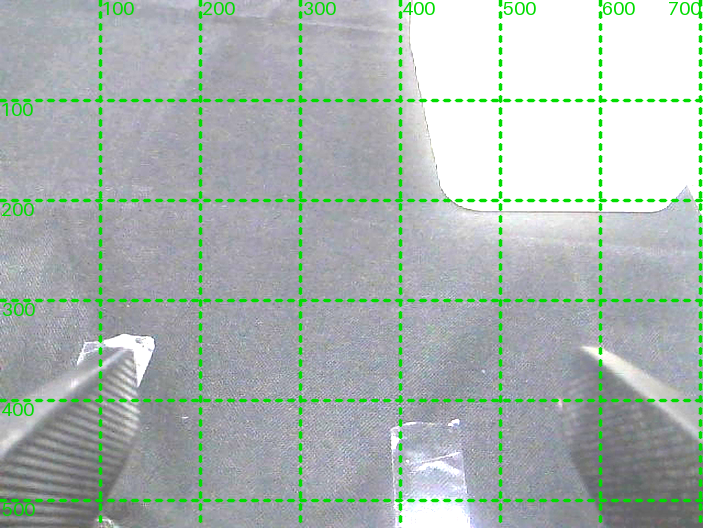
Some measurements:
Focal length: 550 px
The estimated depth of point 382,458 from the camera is 0.330 m.
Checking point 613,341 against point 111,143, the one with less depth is point 613,341.
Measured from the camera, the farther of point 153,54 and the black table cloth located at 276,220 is point 153,54.
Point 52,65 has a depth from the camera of 0.504 m.
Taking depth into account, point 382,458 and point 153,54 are 0.417 m apart.
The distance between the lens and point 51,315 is 0.367 m.
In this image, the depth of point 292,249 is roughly 0.410 m.
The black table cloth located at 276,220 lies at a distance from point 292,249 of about 0.030 m.
